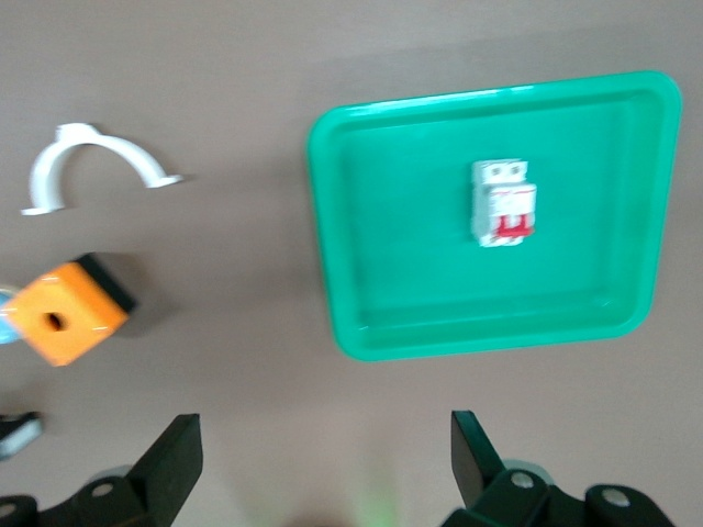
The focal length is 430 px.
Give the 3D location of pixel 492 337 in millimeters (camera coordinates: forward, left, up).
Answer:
(457, -149, -78)

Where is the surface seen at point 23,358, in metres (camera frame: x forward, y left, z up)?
(0.495, 0.389, -0.110)

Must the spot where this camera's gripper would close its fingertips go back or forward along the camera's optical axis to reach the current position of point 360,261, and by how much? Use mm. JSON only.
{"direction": "forward", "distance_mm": 288}

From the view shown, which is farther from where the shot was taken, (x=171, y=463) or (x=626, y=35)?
(x=626, y=35)

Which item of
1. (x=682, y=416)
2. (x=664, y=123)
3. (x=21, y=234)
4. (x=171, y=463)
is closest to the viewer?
(x=171, y=463)

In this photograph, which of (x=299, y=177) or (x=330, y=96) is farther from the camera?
(x=299, y=177)

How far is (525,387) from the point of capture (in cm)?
50.8

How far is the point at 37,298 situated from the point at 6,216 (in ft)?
0.354

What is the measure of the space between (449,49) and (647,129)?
196 millimetres

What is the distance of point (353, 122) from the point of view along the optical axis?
0.383 meters

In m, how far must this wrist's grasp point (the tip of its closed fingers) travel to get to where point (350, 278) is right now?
0.289

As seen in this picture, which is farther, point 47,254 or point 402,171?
point 47,254

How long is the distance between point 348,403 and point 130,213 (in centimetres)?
32.6

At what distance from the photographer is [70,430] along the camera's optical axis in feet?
1.752

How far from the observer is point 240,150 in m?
0.411

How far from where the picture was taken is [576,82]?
14.38 inches

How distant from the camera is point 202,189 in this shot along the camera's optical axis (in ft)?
1.392

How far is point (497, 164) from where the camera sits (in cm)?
37.8

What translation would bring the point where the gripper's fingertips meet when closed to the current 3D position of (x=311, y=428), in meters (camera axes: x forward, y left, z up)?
(0.368, 0.043, -0.146)

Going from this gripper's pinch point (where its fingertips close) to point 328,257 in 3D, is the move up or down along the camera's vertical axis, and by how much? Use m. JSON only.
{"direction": "up", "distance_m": 0.067}

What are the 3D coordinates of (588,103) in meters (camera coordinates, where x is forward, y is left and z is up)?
(0.392, -0.218, 0.150)

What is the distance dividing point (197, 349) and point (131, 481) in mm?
401

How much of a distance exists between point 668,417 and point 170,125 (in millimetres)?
662

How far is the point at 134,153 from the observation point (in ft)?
1.300

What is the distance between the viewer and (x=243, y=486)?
56.8 centimetres

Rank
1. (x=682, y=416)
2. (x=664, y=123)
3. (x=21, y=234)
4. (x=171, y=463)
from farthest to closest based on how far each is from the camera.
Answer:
(x=682, y=416) → (x=21, y=234) → (x=664, y=123) → (x=171, y=463)

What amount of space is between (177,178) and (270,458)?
36.8cm
